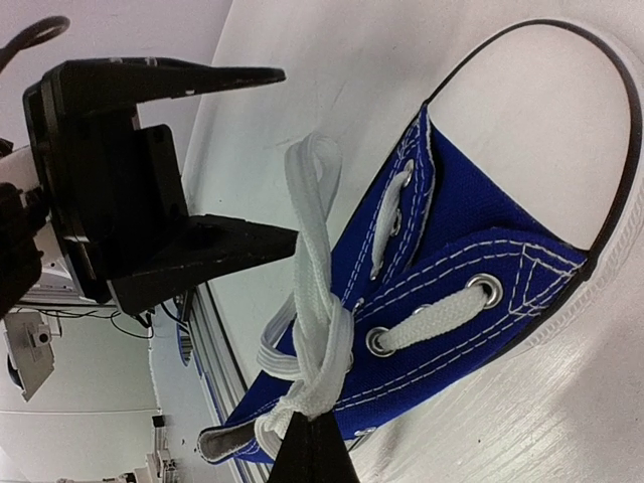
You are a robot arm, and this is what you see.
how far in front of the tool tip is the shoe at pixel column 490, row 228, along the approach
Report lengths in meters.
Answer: 0.007 m
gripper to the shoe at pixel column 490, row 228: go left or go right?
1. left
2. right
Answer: 2
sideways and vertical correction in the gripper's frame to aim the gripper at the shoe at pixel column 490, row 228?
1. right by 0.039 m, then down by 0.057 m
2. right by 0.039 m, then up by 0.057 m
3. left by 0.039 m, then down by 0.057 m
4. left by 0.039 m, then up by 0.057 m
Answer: 2
